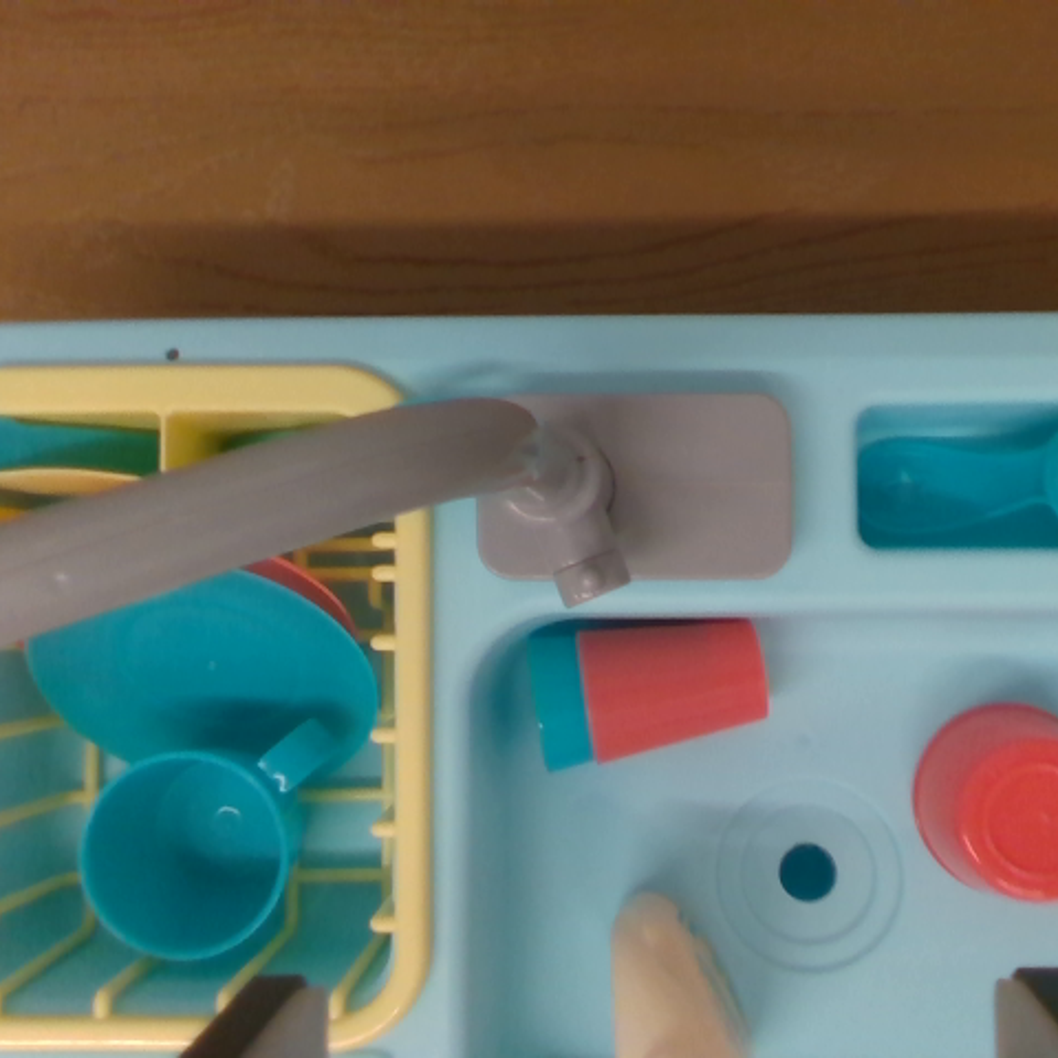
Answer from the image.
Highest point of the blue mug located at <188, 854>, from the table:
0.10 metres
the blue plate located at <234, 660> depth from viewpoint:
0.40 metres
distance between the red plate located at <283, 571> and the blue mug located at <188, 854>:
0.12 metres
